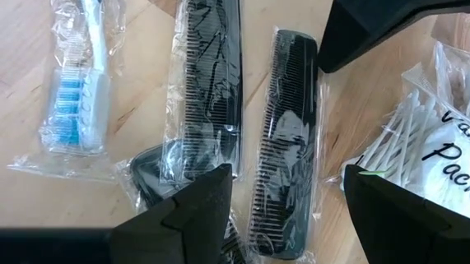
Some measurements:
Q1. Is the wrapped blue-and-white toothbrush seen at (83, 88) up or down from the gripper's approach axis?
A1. up

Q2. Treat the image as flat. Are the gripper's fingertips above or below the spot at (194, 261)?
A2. above

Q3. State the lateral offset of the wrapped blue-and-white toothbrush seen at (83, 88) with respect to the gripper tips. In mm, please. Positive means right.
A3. -91

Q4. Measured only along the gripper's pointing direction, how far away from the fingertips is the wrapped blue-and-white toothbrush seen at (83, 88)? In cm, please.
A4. 2.2

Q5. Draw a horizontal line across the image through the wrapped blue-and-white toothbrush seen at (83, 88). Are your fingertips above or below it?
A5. below

